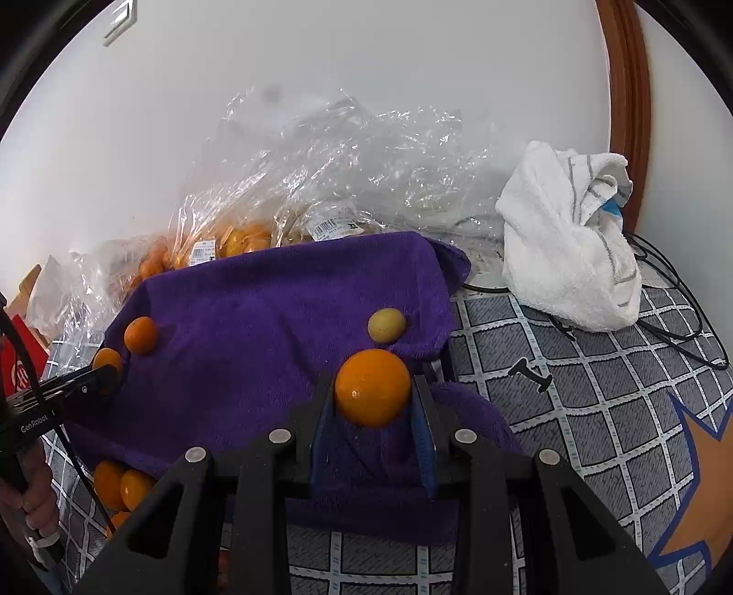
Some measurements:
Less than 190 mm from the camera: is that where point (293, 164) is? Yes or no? no
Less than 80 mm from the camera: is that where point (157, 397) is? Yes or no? no
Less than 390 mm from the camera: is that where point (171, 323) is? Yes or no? yes
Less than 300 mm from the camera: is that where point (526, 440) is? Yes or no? yes
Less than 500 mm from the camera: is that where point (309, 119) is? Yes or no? yes
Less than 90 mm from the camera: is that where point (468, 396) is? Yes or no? no
